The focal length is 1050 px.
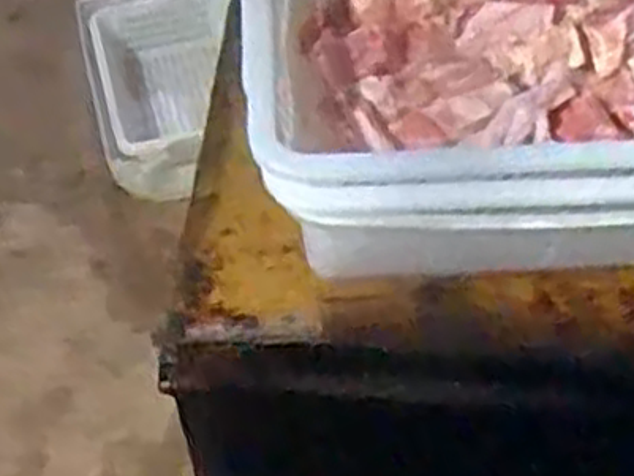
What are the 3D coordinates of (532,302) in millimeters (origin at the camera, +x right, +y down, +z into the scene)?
(139, 41, 678)

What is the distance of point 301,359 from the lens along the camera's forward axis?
0.660 m

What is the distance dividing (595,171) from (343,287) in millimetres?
181

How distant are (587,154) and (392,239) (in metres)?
0.124

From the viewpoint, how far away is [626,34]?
0.628m

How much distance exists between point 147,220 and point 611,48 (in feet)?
3.906

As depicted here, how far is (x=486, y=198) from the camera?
0.578 meters

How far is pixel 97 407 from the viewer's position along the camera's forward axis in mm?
1486

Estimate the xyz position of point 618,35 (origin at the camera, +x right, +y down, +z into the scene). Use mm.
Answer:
(185, -124, 630)

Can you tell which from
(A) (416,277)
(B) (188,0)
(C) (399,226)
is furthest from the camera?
(B) (188,0)

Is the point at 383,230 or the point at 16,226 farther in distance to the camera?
the point at 16,226

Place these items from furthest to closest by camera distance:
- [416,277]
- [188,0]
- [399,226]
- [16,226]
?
[188,0] → [16,226] → [416,277] → [399,226]

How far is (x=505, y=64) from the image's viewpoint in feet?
2.107

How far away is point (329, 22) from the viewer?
695mm

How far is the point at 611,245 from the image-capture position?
63.6 centimetres

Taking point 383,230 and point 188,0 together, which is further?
point 188,0

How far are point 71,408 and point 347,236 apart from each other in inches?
38.69

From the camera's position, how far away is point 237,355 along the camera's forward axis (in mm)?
653

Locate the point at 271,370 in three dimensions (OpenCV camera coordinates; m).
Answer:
(-0.028, 0.082, 0.658)

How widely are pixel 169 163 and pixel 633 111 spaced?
3.407ft

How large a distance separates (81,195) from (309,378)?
44.73 inches

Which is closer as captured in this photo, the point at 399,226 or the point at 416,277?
the point at 399,226

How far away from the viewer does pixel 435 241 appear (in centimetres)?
61.9
